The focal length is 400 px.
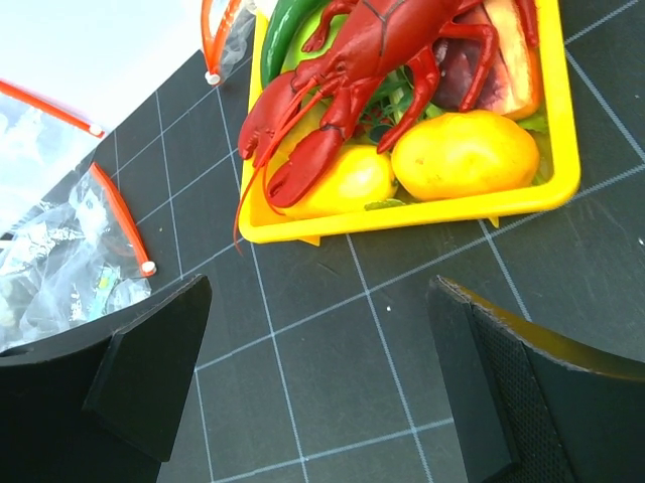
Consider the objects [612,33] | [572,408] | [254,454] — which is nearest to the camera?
[572,408]

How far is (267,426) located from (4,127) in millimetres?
565

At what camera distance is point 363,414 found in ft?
1.01

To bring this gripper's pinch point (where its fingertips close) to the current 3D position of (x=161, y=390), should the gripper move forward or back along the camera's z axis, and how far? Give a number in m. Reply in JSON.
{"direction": "back", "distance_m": 0.041}

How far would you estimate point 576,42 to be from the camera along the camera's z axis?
279 mm

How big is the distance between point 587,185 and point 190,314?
0.852ft

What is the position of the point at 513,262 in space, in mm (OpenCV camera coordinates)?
(131, 15, 273)

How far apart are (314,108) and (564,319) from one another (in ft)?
0.73

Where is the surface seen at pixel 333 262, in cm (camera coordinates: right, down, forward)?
(0.8, 1.9, 35.0)

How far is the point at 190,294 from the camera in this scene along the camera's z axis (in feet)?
0.43

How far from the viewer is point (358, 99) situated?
0.27 metres

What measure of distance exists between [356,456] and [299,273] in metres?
0.16

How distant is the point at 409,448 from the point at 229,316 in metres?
0.21

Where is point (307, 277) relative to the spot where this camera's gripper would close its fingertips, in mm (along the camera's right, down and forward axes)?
(-12, 15, 212)

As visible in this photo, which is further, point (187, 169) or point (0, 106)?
point (0, 106)

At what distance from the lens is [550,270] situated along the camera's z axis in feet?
0.85

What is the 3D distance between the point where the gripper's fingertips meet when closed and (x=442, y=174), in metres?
0.13

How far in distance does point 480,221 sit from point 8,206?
702 mm

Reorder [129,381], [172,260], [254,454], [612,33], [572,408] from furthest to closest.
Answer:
1. [172,260]
2. [254,454]
3. [612,33]
4. [129,381]
5. [572,408]

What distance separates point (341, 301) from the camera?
1.108ft

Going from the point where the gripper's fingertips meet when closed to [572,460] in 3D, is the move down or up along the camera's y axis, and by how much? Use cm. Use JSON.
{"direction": "down", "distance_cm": 2.0}

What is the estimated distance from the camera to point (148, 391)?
0.10 m

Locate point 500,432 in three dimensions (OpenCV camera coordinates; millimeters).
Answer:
(41, 44, 91)

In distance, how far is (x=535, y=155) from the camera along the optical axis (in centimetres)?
23.0

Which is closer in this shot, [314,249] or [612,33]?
[612,33]

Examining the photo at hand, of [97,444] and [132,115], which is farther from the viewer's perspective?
[132,115]

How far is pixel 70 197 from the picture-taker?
60.8cm
